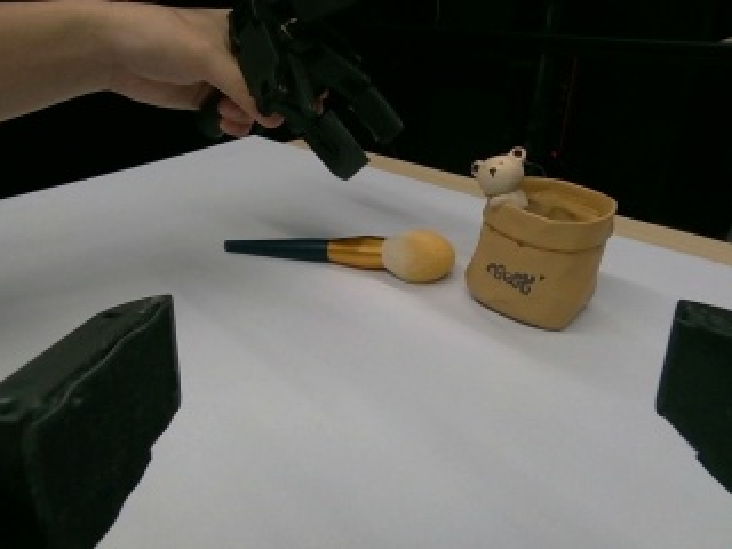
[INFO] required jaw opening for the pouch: 3 inches
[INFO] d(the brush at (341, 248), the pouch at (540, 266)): 6 inches
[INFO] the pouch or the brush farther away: the brush
